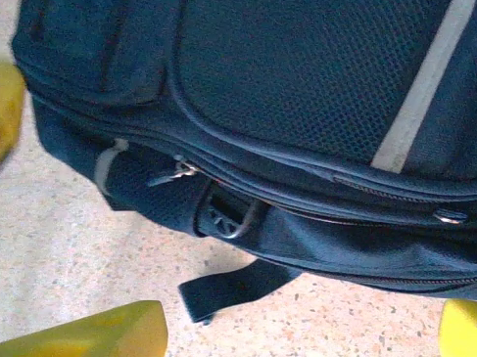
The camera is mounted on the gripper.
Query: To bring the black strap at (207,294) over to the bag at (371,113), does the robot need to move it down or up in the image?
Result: up
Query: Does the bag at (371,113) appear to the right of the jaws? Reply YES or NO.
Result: YES
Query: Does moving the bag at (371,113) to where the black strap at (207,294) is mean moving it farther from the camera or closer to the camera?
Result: farther
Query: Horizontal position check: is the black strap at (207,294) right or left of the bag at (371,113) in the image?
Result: left
